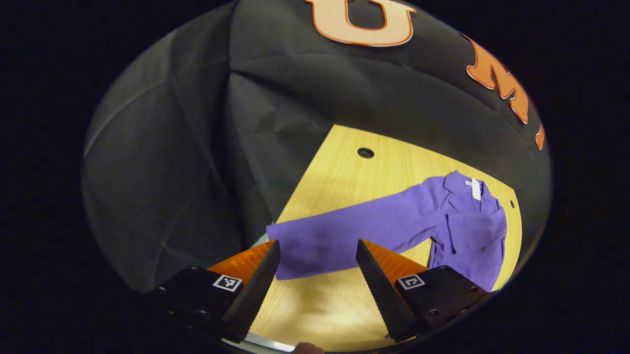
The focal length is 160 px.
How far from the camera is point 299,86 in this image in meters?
0.51

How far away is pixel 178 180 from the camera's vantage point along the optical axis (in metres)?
0.39

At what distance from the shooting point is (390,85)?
1.241ft

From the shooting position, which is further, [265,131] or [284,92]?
[265,131]

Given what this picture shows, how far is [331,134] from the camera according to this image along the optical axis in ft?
1.85

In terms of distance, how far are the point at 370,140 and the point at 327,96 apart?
0.25m

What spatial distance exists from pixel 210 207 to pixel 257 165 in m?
0.34

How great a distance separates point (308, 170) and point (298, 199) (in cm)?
10.8

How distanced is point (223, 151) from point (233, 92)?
304 millimetres

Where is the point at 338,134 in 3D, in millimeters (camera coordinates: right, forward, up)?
(90, 560, 195)

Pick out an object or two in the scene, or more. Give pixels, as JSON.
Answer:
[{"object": "wooden table", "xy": [344, 304]}]

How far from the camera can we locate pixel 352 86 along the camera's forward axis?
1.446 ft

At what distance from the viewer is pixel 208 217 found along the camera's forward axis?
0.53 m

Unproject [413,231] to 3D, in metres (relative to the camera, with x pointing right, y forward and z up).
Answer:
(0.218, 0.280, -0.128)

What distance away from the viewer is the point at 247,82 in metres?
0.51

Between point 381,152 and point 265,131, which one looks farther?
point 265,131

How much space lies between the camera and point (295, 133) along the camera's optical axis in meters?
0.70

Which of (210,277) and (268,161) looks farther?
(268,161)
